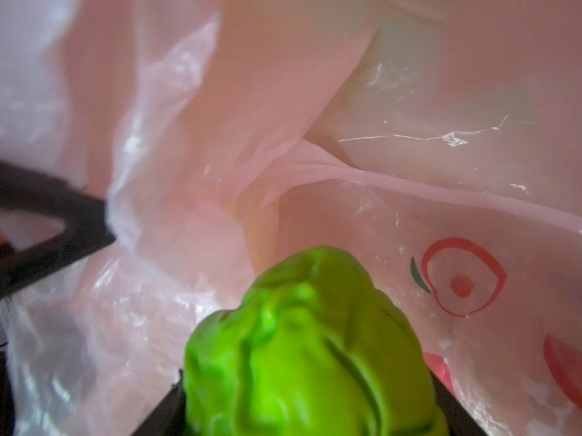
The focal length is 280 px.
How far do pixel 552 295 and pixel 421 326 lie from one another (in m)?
0.074

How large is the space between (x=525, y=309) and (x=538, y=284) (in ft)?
0.052

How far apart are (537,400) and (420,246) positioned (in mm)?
97

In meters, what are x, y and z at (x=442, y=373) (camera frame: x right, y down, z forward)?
(0.093, 0.090, 0.165)

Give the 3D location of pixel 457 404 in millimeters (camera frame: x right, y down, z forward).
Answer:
(39, 41, 63)

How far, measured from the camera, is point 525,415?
0.468 feet

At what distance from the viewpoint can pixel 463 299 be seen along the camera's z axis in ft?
0.554

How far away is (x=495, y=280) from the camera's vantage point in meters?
0.164

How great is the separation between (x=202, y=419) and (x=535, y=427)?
0.179 meters

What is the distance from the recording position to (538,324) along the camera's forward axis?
0.150m

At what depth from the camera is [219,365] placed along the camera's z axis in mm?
65

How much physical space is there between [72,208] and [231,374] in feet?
0.262

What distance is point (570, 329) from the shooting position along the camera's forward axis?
14.3 centimetres

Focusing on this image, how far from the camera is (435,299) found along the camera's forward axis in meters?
0.176

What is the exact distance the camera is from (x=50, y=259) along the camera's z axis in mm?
98

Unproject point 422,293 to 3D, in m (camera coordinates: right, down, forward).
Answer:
(0.088, 0.047, 0.180)

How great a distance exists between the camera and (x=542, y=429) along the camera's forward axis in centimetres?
13.9
